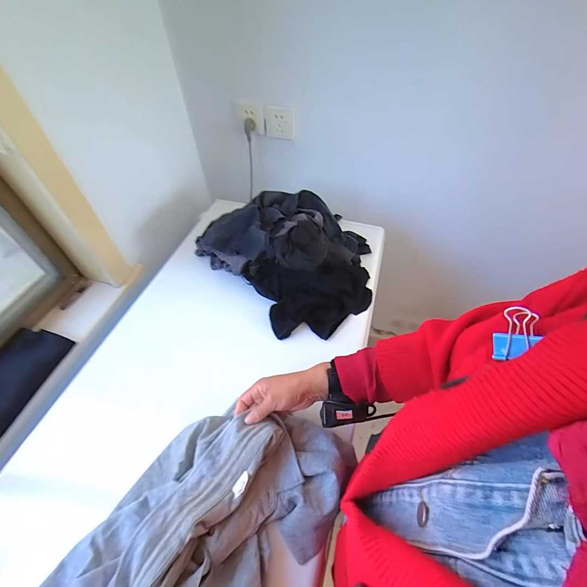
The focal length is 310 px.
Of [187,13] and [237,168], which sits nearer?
[187,13]

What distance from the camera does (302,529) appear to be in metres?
0.44

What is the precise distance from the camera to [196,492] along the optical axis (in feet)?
1.43

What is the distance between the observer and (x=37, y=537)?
0.70m

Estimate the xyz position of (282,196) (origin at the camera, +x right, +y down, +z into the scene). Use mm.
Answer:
(-28, -260, 820)

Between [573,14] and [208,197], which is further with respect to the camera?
[208,197]

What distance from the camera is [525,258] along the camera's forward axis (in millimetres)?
1092

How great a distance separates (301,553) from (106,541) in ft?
0.91

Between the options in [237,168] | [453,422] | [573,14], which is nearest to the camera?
[453,422]

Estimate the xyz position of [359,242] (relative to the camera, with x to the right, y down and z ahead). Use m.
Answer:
(0.183, -0.140, 0.845)

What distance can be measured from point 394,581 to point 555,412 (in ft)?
0.47

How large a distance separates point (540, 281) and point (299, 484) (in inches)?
47.21

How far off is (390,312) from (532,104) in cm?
86.6

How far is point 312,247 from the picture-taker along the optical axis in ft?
2.24

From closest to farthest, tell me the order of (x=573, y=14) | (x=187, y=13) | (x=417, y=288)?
(x=573, y=14)
(x=187, y=13)
(x=417, y=288)

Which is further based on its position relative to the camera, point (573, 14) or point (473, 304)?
point (473, 304)

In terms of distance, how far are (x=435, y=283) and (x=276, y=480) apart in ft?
3.30

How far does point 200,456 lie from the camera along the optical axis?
0.47 m

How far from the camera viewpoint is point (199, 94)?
0.88 metres

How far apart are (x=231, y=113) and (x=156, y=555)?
39.46 inches

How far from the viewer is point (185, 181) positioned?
3.989 ft

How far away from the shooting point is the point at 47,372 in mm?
661

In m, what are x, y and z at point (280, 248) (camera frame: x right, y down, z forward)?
(-0.029, -0.098, 0.673)
